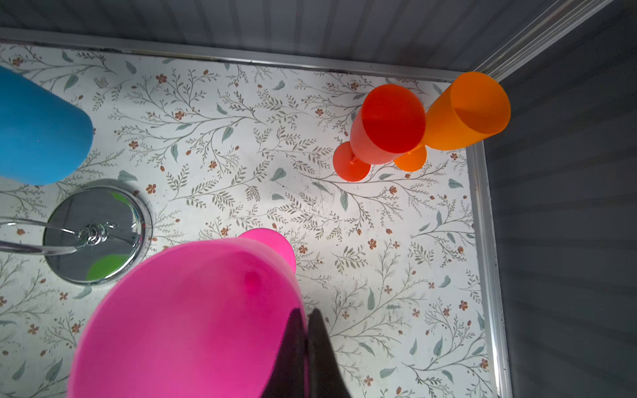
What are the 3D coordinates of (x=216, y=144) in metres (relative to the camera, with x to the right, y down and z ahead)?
(-0.164, -0.085, 0.408)

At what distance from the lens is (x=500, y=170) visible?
1.569ft

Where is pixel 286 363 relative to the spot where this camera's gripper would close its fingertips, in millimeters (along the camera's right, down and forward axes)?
(-5, -5, -30)

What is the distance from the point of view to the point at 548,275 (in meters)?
0.38

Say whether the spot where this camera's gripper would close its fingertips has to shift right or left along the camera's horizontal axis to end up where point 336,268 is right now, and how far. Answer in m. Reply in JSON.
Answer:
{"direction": "right", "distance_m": 0.054}

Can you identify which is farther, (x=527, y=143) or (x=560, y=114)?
(x=527, y=143)

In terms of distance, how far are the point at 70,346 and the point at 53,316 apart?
5.1cm

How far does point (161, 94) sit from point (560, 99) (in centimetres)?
69.7

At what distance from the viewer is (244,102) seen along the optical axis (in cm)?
42.6

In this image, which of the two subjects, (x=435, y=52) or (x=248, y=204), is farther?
(x=435, y=52)

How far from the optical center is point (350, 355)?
0.38 m

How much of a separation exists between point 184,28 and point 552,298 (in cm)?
79.0

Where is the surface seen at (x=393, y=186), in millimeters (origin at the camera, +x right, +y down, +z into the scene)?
(169, -14, 432)

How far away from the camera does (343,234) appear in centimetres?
40.7

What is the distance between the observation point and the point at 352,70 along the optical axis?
1.535 ft

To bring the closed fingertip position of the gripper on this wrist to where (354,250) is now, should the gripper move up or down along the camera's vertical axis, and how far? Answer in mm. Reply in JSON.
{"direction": "down", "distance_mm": 46}

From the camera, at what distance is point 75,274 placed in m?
0.34

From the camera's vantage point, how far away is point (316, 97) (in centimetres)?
44.4

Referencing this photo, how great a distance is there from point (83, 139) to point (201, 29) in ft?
1.04

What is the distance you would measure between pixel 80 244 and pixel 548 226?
751 millimetres

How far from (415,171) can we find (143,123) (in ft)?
1.68

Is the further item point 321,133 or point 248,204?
point 321,133

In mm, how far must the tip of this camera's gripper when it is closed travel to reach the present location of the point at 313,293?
311

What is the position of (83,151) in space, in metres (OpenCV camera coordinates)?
(-0.217, -0.039, 0.217)

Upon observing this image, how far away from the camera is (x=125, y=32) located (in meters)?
0.43
